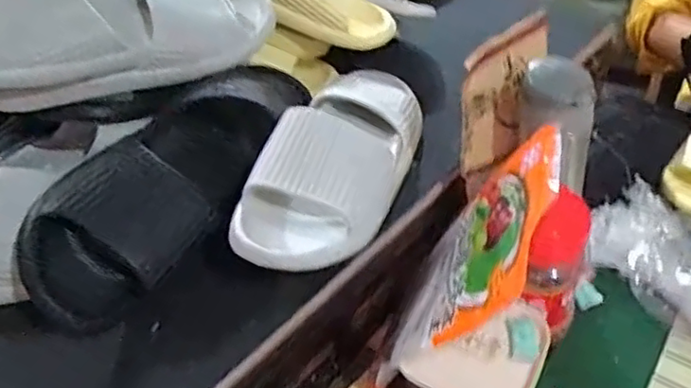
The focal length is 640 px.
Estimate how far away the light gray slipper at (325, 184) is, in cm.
59.9
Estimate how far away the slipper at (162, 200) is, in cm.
58.1
